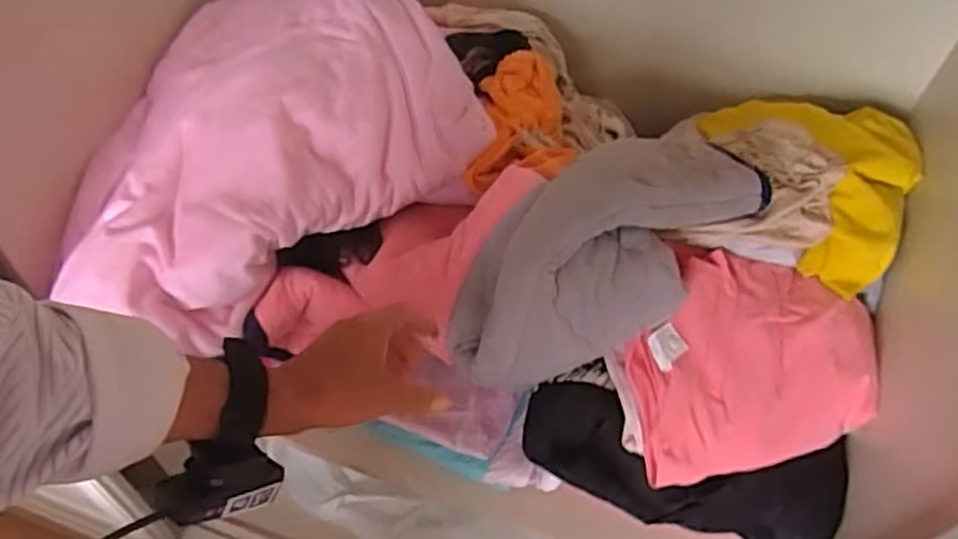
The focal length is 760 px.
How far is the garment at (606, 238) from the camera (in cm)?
67.5
